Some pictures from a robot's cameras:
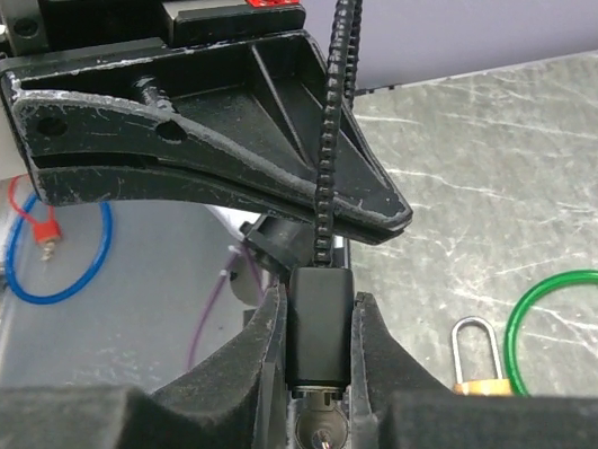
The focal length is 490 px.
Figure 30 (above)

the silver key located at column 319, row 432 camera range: 0.112 m.
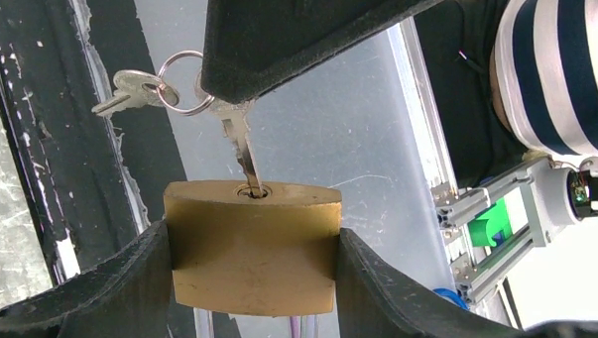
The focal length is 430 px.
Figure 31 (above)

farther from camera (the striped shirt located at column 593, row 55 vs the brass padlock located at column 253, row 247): The striped shirt.
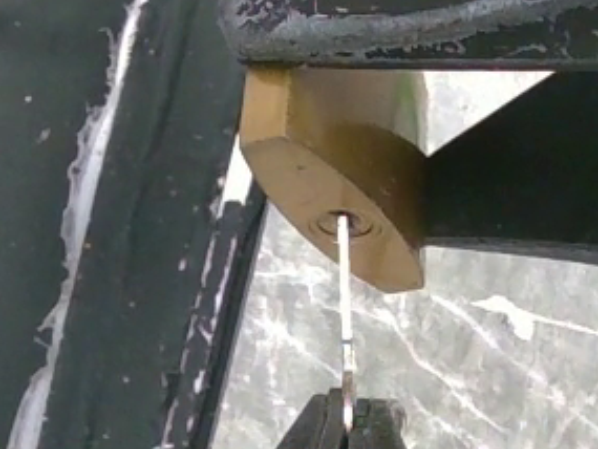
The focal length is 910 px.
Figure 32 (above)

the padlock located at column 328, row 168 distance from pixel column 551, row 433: 0.323 m.
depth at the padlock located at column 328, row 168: 0.142 m.
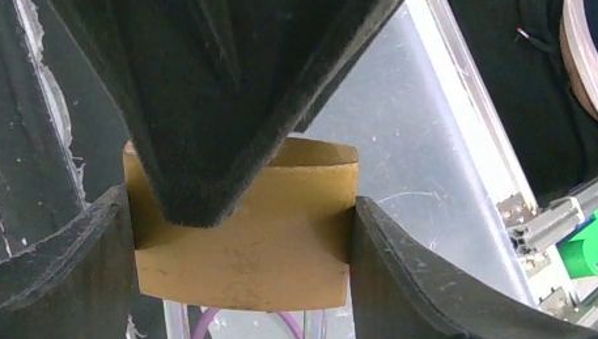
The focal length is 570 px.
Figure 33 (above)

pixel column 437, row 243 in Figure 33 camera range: 0.578 m.
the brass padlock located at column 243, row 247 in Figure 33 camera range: 0.139 m.
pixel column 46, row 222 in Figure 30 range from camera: 0.757 m.
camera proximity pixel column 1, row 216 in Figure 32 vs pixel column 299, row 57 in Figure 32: Pixel column 299, row 57 in Figure 32.
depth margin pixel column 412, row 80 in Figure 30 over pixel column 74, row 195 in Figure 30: 0.546 m.
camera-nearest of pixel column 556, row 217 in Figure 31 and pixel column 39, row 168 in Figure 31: Pixel column 39, row 168 in Figure 31.
